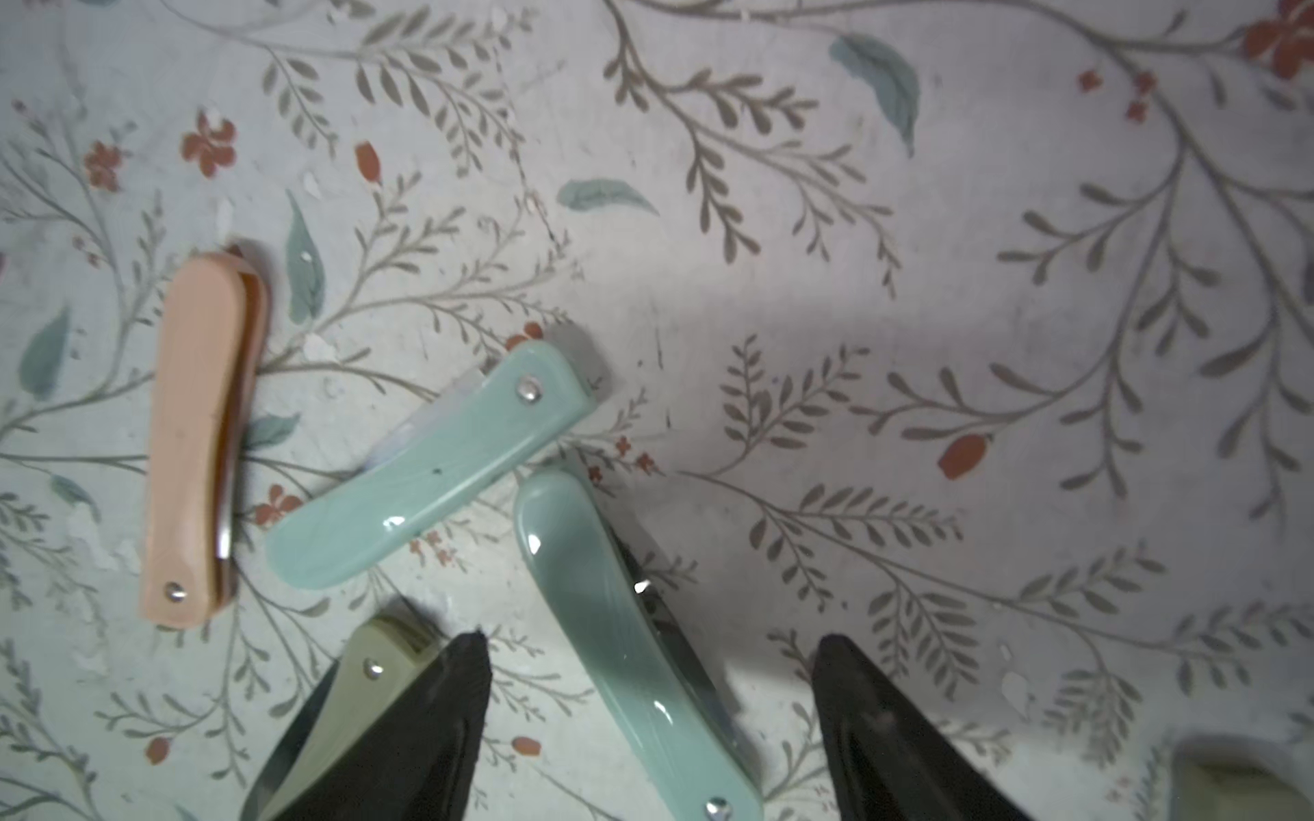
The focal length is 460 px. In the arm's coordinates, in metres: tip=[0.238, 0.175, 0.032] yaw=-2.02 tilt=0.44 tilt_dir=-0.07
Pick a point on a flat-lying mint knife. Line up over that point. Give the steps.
Flat-lying mint knife: pixel (620, 625)
Going straight down, the gripper lands at: (668, 610)
Offset right in the image ≈ -0.010 m
Offset up in the image ≈ 0.001 m
Image right, in the arm's axes = (cos(yaw), sin(yaw)) = (cos(-2.02), sin(-2.02)) = (-0.434, -0.901)
Image up, in the arm's axes = (-sin(yaw), cos(yaw)) = (0.901, -0.434)
Move = offset right × image right + offset up × image up = -0.010 × (-0.434, -0.901) + 0.001 × (0.901, -0.434) = (0.005, 0.009) m
Goal = tip + move = (0.238, 0.175) + (0.005, 0.009) = (0.243, 0.184) m
Distance to move = √(0.005² + 0.009²) = 0.010 m
Lined up already (within 0.02 m)? 0.010 < 0.02, so yes
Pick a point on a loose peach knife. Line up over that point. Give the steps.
Loose peach knife: pixel (194, 440)
Going straight down, the gripper lands at: (668, 610)
Offset right in the image ≈ -0.127 m
Offset up in the image ≈ 0.039 m
Image right, in the arm's axes = (cos(yaw), sin(yaw)) = (cos(-2.02), sin(-2.02)) = (-0.434, -0.901)
Image up, in the arm's axes = (-sin(yaw), cos(yaw)) = (0.901, -0.434)
Move = offset right × image right + offset up × image up = -0.127 × (-0.434, -0.901) + 0.039 × (0.901, -0.434) = (0.090, 0.098) m
Goal = tip + move = (0.238, 0.175) + (0.090, 0.098) = (0.328, 0.273) m
Distance to move = √(0.090² + 0.098²) = 0.133 m
Lined up already (within 0.02 m)? 0.133 ≥ 0.02, so no
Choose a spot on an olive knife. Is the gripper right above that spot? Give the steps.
Olive knife: pixel (363, 683)
Going straight down, the gripper lands at: (668, 610)
Offset right in the image ≈ -0.080 m
Offset up in the image ≈ -0.022 m
Image right, in the arm's axes = (cos(yaw), sin(yaw)) = (cos(-2.02), sin(-2.02)) = (-0.434, -0.901)
Image up, in the arm's axes = (-sin(yaw), cos(yaw)) = (0.901, -0.434)
Move = offset right × image right + offset up × image up = -0.080 × (-0.434, -0.901) + (-0.022) × (0.901, -0.434) = (0.015, 0.082) m
Goal = tip + move = (0.238, 0.175) + (0.015, 0.082) = (0.253, 0.257) m
Distance to move = √(0.015² + 0.082²) = 0.083 m
Lined up (within 0.02 m)? 0.083 ≥ 0.02, so no
